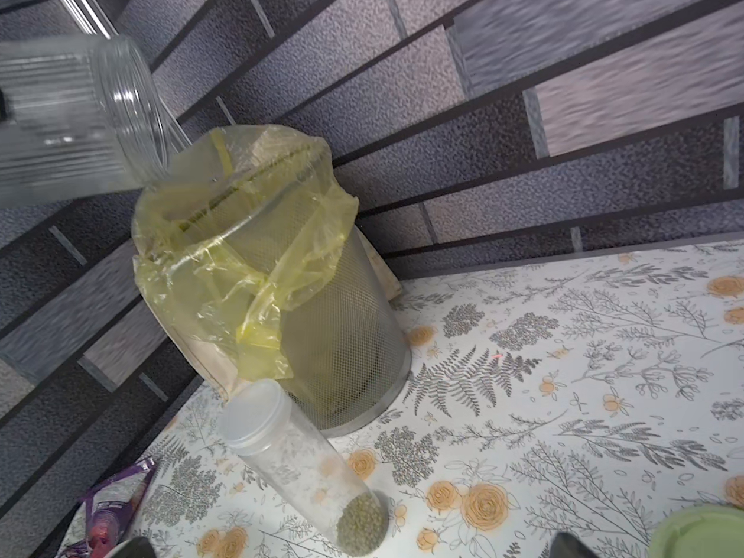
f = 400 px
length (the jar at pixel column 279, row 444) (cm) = 18.5
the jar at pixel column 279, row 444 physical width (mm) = 52
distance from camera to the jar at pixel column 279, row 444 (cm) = 28.2
